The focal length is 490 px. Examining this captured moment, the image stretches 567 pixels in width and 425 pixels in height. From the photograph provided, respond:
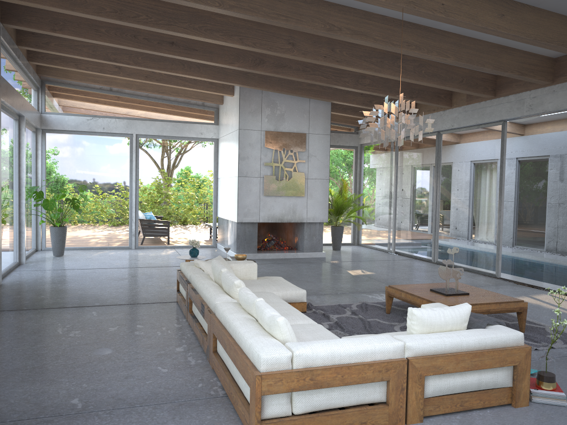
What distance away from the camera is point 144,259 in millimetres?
9830

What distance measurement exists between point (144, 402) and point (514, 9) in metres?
5.55

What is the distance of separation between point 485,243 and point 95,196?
835 cm

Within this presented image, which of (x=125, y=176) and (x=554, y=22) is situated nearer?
(x=554, y=22)

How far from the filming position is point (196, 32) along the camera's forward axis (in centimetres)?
676

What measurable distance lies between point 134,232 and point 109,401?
8525 mm

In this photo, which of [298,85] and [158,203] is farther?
[158,203]

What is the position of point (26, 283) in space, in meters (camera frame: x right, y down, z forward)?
(-3.79, 1.04, 7.24)

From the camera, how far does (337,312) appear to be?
583 centimetres

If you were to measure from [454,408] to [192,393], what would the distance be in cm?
179

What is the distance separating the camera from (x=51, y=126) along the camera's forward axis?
10.8 metres

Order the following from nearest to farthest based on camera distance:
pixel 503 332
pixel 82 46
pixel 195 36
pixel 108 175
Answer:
pixel 503 332, pixel 195 36, pixel 82 46, pixel 108 175

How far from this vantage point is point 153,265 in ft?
29.8

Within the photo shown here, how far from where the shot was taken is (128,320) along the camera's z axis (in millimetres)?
5330

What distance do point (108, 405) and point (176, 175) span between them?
8.91 metres

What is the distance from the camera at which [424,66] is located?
7962 mm

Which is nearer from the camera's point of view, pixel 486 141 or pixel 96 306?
pixel 96 306

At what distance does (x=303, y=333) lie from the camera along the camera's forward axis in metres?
3.91

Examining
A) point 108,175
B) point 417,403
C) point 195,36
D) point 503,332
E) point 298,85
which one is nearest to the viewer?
point 417,403

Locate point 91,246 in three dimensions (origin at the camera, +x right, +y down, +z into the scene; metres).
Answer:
(-4.40, 0.78, 11.25)

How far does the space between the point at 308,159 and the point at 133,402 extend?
307 inches

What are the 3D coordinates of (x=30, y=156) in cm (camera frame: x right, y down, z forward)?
(-528, -116, 1026)

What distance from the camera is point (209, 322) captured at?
408cm
